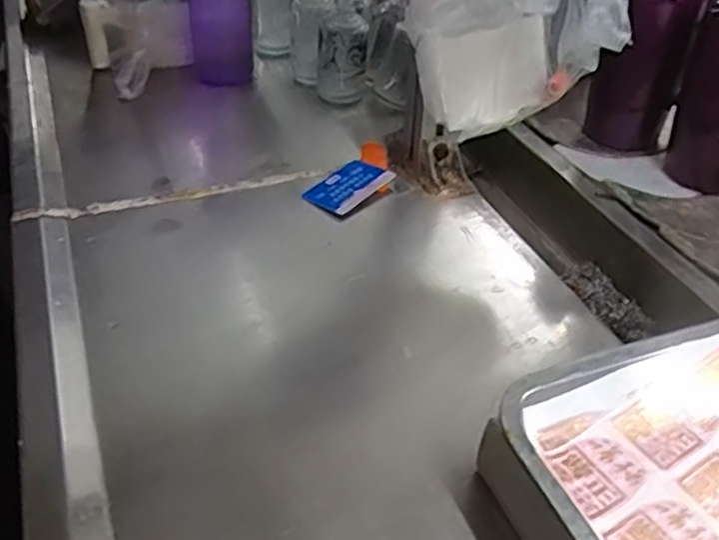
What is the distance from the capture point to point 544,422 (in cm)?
38.6

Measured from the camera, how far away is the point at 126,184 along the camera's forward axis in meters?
0.697

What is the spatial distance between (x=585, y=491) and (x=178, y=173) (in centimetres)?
53.8

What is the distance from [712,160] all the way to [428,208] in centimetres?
25.9

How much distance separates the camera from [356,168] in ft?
2.243

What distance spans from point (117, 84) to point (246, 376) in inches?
16.31

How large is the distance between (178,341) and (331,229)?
17.0 centimetres

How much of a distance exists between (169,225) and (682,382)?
0.432 meters

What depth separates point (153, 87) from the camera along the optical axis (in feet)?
2.652

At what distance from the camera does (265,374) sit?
23.37 inches

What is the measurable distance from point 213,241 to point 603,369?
340mm

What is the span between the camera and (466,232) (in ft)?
2.080

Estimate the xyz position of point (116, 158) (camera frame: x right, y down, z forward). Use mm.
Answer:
(-247, -113, 696)

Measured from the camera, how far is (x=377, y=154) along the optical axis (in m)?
0.708

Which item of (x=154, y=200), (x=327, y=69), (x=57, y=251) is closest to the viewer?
(x=57, y=251)

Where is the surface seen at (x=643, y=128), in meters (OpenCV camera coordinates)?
(0.288, -0.143, 0.694)

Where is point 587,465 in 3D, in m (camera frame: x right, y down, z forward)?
(0.123, 0.105, 0.370)

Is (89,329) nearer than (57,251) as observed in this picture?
Yes

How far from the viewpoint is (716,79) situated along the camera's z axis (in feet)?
1.936

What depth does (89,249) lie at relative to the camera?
0.580 meters

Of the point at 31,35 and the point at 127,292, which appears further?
the point at 31,35

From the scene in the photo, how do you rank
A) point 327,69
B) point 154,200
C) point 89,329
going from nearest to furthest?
point 89,329
point 154,200
point 327,69

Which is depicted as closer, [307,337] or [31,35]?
[307,337]
